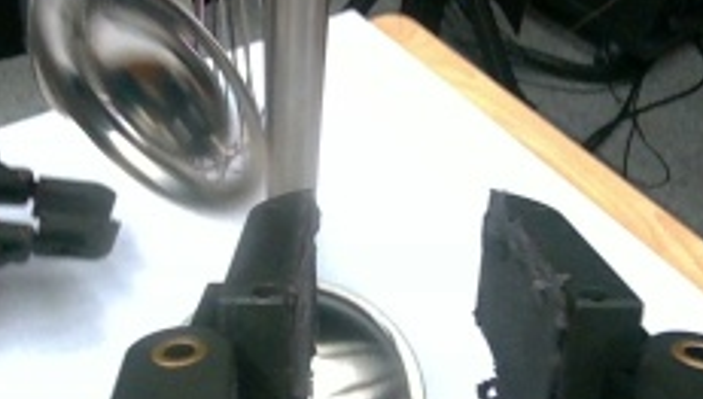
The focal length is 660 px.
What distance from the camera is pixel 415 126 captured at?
515 mm

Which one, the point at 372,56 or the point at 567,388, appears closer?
the point at 567,388

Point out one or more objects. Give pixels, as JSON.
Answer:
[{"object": "spoon", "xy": [138, 83]}]

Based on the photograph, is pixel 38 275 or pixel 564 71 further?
pixel 564 71

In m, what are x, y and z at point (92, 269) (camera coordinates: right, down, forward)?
(-0.159, 0.043, 0.400)

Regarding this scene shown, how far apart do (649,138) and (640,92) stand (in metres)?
0.172

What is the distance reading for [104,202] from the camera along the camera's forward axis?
0.353 meters

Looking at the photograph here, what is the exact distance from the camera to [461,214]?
0.456 m

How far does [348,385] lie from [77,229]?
16.4 cm

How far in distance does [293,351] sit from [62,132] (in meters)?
0.463

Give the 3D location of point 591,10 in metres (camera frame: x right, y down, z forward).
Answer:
(0.570, -0.448, 1.598)

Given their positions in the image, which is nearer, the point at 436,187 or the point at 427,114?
the point at 436,187

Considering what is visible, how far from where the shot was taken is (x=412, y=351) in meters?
0.376

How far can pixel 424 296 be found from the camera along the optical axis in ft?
1.338

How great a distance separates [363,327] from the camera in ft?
1.254

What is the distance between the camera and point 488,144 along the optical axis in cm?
50.6

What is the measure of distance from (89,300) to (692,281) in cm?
39.1

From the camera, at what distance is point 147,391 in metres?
0.062
